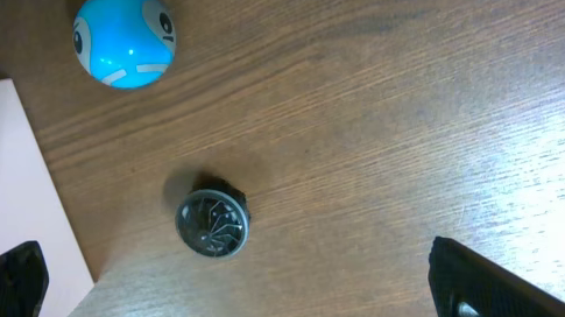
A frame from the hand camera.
Query: Gripper needs to face the blue ball. What's the shift across and up/down (m)? Use a full sentence.
Result: In the plane perpendicular to the gripper's axis, the tool must move to align with the blue ball by 0.057 m to the left and 0.028 m up.
Query: In the photo, does the black disc appear to the left of the hand? (yes/no)
Result: Yes.
Query: How far should I advance the hand so its fingertips are level with the blue ball (m)? Use a full sentence.
Result: Moving straight along its axis, the tool tip reaches the level of the blue ball after 0.136 m.
